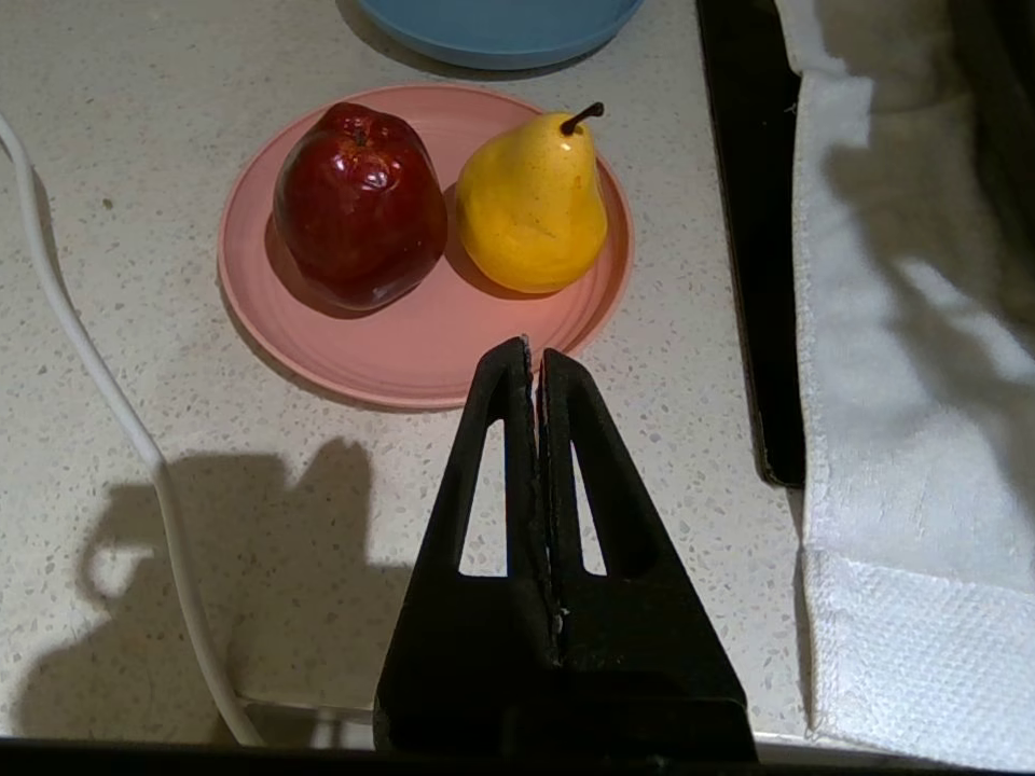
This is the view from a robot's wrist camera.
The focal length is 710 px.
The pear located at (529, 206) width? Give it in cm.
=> 6.3 centimetres.
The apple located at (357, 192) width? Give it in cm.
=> 6.7 centimetres.
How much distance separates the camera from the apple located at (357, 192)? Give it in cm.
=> 27.1 centimetres.
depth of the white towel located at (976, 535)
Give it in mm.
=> 291 millimetres.
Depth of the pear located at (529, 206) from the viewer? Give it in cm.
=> 29.2 centimetres.
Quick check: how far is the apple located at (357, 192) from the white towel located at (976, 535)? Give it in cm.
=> 29.0 centimetres.
